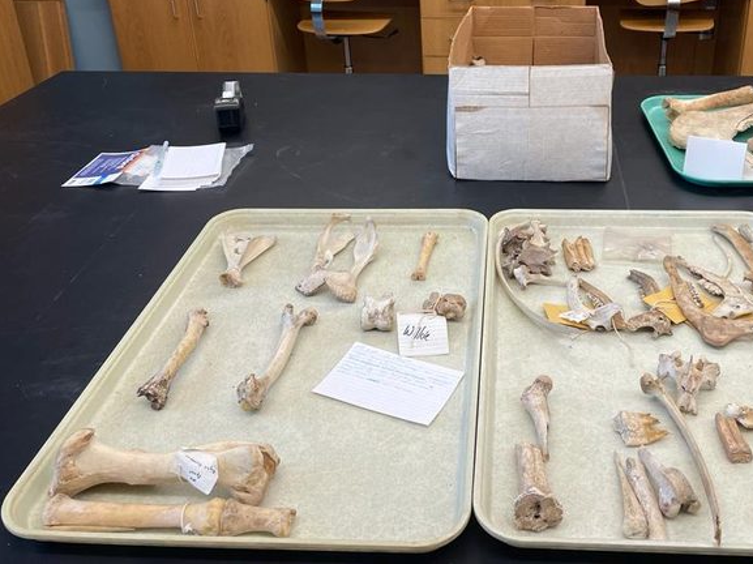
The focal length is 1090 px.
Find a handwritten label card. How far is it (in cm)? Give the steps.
Position in the image: (390, 384)
Edge pixels: (325, 376), (453, 392)
Span in the image = √((453 - 325)² + (392 - 376)²) = 129 px
Physical span ≈ 14.3 cm
Distance = focal length · physical span / span in the image = 1090 · 14.3 / 129 = 120.8 cm
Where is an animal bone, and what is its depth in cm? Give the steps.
Position in the image: (169, 517)
Edge pixels: (43, 512), (291, 520)
Span in the image = √((291 - 43)² + (520 - 512)²) = 248 px
Physical span ≈ 23.8 cm
Distance = focal length · physical span / span in the image = 1090 · 23.8 / 248 = 104.6 cm
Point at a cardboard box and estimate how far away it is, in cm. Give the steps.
Position in the image: (530, 95)
Edge pixels: (529, 179), (531, 7)
Span in the image = √((531 - 529)² + (179 - 7)²) = 172 px
Physical span ≈ 24.3 cm
Distance = focal length · physical span / span in the image = 1090 · 24.3 / 172 = 154.0 cm
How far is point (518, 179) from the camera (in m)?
1.56
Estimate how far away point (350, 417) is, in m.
1.17
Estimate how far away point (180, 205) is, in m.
1.53
